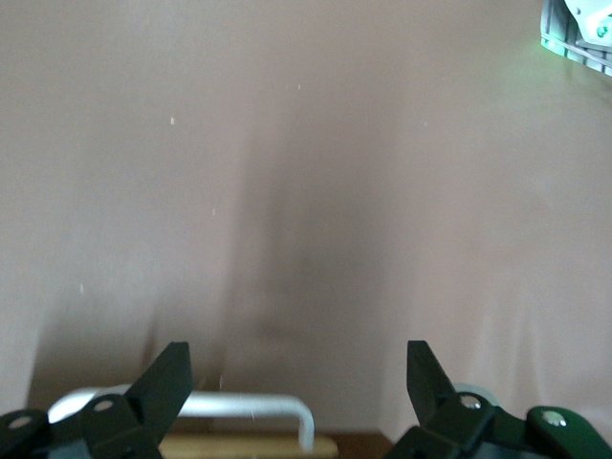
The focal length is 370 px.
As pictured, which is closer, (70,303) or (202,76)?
(70,303)

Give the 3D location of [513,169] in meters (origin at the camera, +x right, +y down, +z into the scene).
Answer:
(0.289, -0.090, 0.519)

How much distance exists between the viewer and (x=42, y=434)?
9.8 centimetres

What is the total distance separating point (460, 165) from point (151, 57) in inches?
15.54

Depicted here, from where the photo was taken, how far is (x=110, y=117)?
0.374 meters

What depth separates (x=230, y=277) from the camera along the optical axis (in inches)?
15.84

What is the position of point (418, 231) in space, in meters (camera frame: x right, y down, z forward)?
(0.139, -0.002, 0.471)

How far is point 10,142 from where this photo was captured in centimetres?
34.9

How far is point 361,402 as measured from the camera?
43.8 cm

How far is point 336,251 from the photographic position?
438mm

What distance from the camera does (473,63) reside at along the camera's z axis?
506 mm

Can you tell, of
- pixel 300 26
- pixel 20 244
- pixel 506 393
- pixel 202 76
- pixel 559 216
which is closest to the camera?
pixel 20 244

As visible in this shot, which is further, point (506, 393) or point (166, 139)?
point (506, 393)

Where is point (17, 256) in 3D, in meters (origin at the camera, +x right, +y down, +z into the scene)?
(-0.275, 0.022, 0.347)

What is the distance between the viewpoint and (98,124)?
371 millimetres

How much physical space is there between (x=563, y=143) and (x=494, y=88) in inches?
5.60

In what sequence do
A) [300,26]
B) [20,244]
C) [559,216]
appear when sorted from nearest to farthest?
[20,244]
[300,26]
[559,216]

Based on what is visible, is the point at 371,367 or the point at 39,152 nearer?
the point at 39,152

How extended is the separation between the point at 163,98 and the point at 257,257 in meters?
0.196

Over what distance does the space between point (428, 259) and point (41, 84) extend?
46.5 centimetres

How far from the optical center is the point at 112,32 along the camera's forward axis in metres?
0.378

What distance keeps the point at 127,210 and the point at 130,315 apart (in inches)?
4.16

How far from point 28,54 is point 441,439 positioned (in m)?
0.462
